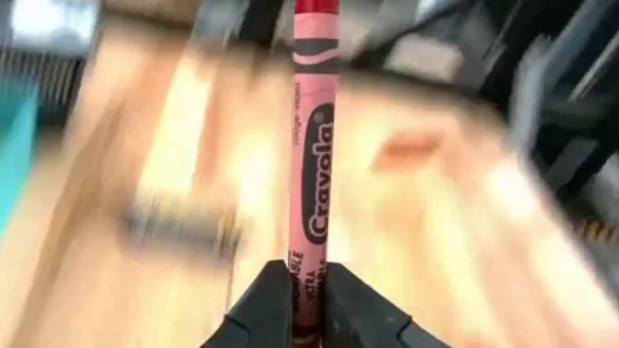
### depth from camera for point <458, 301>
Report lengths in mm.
386 millimetres

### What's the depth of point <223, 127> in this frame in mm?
489 millimetres

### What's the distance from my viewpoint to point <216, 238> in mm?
359 millimetres

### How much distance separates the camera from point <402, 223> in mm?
449 millimetres

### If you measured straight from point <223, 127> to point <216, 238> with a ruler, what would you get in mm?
167 millimetres

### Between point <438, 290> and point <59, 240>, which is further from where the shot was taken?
point <438, 290>

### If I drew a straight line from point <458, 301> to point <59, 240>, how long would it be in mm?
323 millimetres

